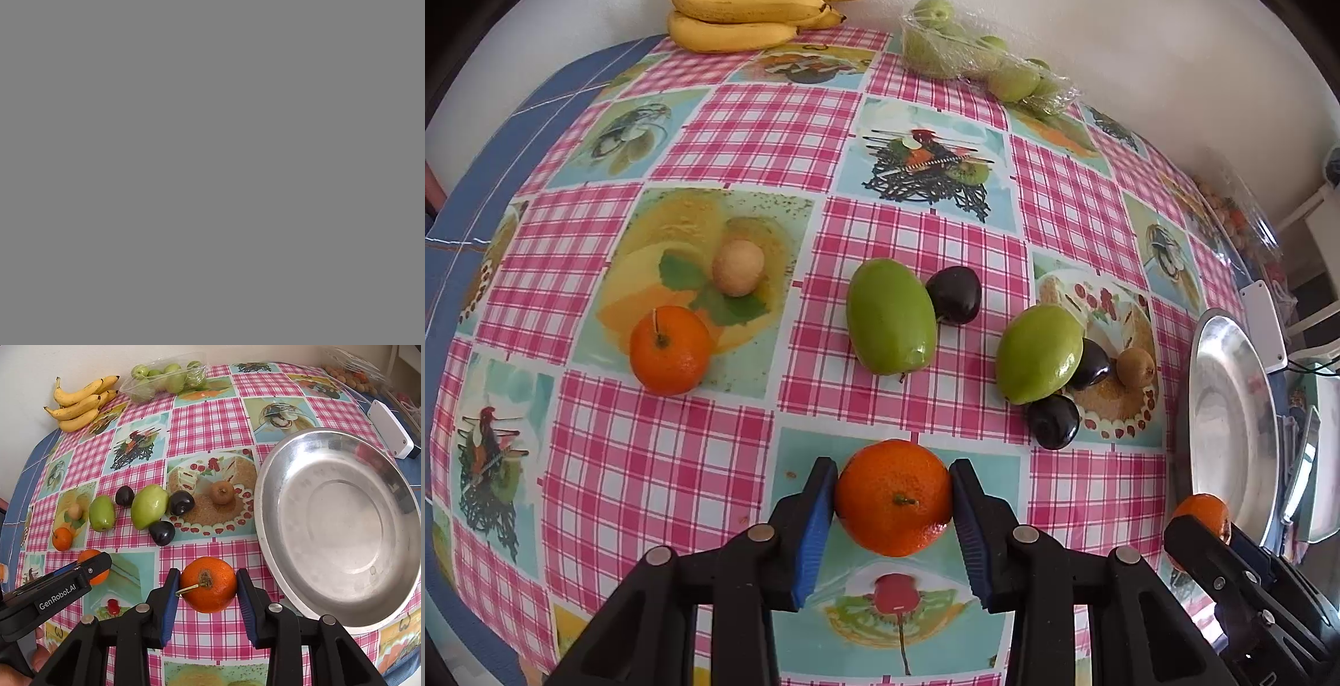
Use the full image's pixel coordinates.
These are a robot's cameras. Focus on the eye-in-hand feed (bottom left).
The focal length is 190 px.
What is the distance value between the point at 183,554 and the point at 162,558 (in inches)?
0.95

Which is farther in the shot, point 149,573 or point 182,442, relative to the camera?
point 182,442

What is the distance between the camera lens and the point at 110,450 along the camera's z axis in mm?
282

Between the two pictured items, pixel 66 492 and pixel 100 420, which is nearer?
pixel 66 492

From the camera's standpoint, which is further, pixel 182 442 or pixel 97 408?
pixel 97 408

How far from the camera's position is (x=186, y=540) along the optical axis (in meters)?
0.191

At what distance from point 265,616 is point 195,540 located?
127 mm

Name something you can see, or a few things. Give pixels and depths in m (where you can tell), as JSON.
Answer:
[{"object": "large empty steel bowl", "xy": [342, 526], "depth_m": 0.165}, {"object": "white box", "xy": [391, 429]}]

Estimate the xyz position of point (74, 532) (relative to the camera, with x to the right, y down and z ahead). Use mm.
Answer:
(-210, 24, 229)

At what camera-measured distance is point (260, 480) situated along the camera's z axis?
0.552 feet

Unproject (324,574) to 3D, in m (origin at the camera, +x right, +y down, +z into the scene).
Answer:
(0.113, 0.057, 0.150)

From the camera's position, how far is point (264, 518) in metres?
0.158

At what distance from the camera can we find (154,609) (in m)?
0.074

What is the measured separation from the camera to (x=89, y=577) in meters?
0.134

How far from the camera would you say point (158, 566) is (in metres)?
0.186

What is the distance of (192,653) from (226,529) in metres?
0.133

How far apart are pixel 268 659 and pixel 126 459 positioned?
0.323m

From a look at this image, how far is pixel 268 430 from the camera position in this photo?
0.762 feet
